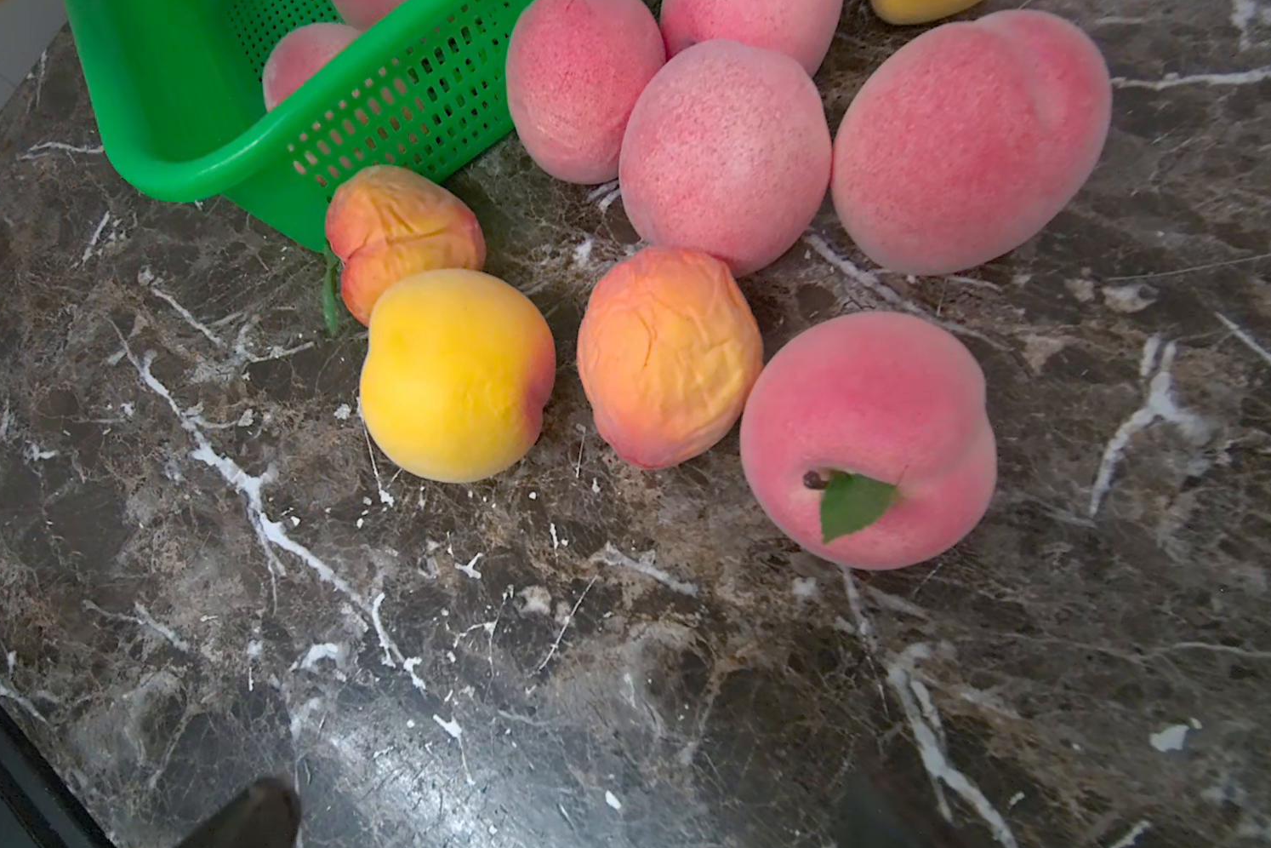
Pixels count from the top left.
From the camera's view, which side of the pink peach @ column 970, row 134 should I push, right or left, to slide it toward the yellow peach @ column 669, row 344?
Right.
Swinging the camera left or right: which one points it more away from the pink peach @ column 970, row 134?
Left.
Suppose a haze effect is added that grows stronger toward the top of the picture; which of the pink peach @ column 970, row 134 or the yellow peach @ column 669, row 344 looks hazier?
The pink peach.
